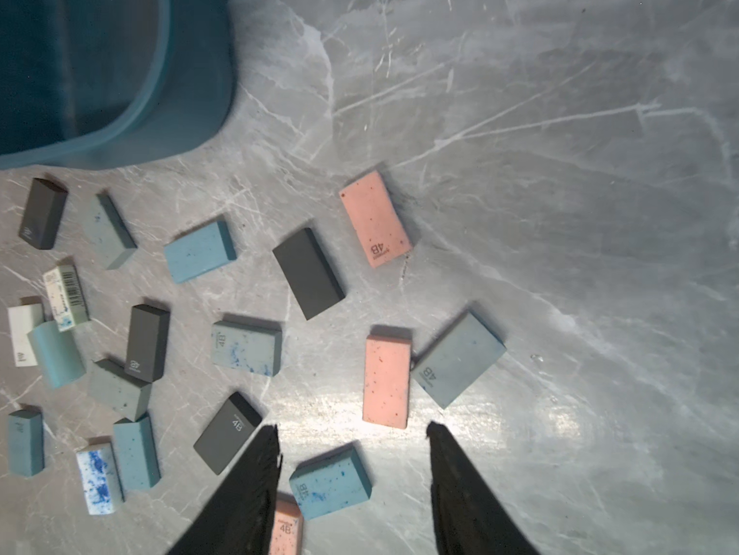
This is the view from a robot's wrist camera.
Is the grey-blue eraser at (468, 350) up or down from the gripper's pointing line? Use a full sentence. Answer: To aim directly at the grey-blue eraser at (468, 350), the end effector must shift, in its own frame, down.
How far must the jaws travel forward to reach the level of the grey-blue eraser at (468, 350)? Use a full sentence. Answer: Only counting the approach direction, the grey-blue eraser at (468, 350) is forward of the fingertip plane by 68 mm.
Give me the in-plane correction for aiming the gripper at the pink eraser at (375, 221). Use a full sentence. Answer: Relative to where the gripper currently aims, the pink eraser at (375, 221) lies 10 mm right and 26 mm up.
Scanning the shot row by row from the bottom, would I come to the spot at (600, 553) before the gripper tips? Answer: Yes.
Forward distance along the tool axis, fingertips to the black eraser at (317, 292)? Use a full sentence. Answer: Only counting the approach direction, the black eraser at (317, 292) is forward of the fingertip plane by 96 mm.
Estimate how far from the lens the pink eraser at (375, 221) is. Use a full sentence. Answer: The depth of the pink eraser at (375, 221) is 176 mm.
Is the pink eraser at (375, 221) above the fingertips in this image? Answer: Yes.
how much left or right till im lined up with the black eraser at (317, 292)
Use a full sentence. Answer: Compared with the fingertips, the black eraser at (317, 292) sits off to the side by 22 mm left.
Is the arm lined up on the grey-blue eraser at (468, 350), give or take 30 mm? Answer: No
